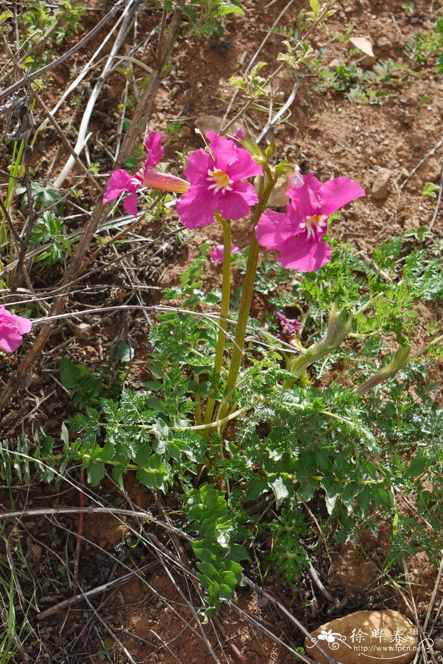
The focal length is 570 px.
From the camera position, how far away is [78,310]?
2602 mm

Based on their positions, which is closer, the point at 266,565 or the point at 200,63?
the point at 266,565

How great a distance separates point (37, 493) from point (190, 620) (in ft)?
2.54

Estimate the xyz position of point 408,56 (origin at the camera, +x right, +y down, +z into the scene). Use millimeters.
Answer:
(1118, -1645, 3420)

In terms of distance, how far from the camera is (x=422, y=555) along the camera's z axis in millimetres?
2381

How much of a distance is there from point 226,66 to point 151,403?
204 centimetres

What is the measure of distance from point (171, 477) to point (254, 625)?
2.12 ft

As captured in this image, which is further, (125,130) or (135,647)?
(125,130)

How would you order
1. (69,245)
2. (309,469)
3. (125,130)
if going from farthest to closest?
(125,130)
(69,245)
(309,469)

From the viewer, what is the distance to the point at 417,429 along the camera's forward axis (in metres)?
2.18

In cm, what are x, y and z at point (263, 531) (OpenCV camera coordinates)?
(17, 79, 228)

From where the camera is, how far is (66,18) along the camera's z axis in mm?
2197

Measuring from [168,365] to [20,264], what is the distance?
67 centimetres

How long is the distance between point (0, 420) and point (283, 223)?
4.82 feet

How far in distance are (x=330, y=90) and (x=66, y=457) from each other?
2505 mm

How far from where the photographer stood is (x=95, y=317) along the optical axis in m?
2.60

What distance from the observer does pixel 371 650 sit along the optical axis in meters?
2.13

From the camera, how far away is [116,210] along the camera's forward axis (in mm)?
2824

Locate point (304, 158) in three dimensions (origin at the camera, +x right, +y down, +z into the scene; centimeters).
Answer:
(44, -93, 307)

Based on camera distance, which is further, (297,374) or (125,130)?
(125,130)

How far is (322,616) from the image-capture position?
2238 millimetres

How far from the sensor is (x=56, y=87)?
2932 mm

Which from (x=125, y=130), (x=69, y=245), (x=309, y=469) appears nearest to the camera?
(x=309, y=469)
